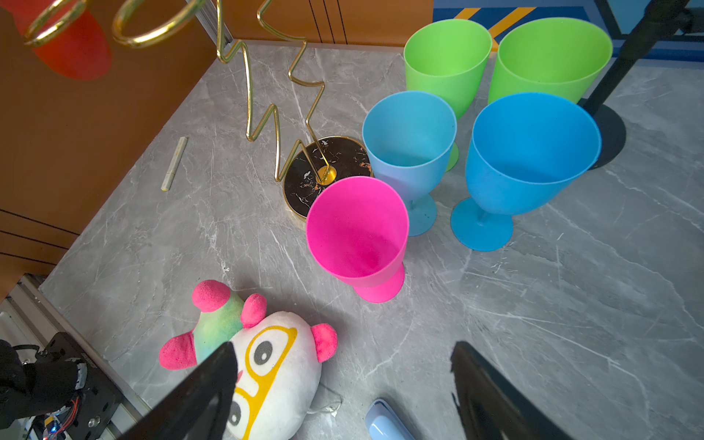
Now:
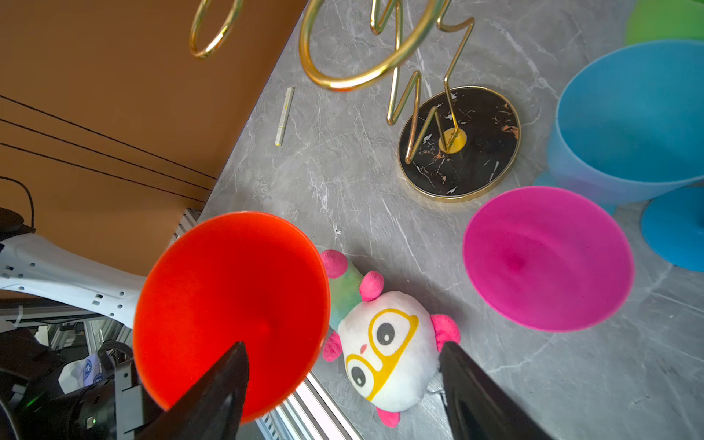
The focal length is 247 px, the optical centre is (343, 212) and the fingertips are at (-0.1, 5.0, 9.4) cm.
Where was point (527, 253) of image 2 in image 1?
[376, 248]
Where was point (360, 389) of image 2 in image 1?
[235, 428]
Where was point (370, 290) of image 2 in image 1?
[250, 311]
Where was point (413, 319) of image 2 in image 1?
[291, 331]
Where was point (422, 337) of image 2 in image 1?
[301, 347]
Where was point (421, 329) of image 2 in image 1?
[300, 339]
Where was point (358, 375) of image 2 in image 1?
[233, 411]
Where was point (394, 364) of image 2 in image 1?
[271, 382]
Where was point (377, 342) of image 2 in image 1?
[253, 364]
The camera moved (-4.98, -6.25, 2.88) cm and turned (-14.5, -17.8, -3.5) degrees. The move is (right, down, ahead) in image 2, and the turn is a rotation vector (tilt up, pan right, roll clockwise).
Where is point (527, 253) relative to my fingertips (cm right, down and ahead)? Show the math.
In image 1: (376, 248)
Lens distortion: small
Without the rotation = (376, 248) rotated by (14.5, 17.8, 3.5) degrees = (460, 190)
Disparity in x = 460 - 527 = -67 px
Pixels from centre = 460 - 343 = 117 px
Depth = (focal length · move right - pixels from centre · move ahead) / disparity = (247 · (-4.98) - 117 · 2.88) / (-67) = (-1230.06 - 336.96) / (-67) = -1567.02 / (-67) = 23.4 cm
Right of the camera ≈ 17.5 cm
Down from the camera ≈ 3.6 cm
Offset = (right, down, depth) - fingertips = (17.5, 3.6, 23.4) - (-0.1, 5.0, 9.4) = (17.6, -1.4, 14.0) cm
Between the fingers? no
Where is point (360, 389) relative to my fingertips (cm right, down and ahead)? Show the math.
In image 1: (235, 428)
Lens distortion: small
Without the rotation = (235, 428) rotated by (14.5, 17.8, 3.5) degrees = (319, 322)
Disparity in y = 322 - 389 = -67 px
Pixels from centre = 322 - 212 = 110 px
Depth = (focal length · move down - pixels from centre · move ahead) / disparity = (247 · (-6.25) - 110 · 2.88) / (-67) = (-1543.75 - 316.8) / (-67) = -1860.55 / (-67) = 27.8 cm
Right of the camera ≈ 1.9 cm
Down from the camera ≈ 18.6 cm
Offset = (right, down, depth) - fingertips = (1.9, 18.6, 27.8) - (-0.1, 5.0, 9.4) = (2.0, 13.6, 18.4) cm
Between the fingers? no
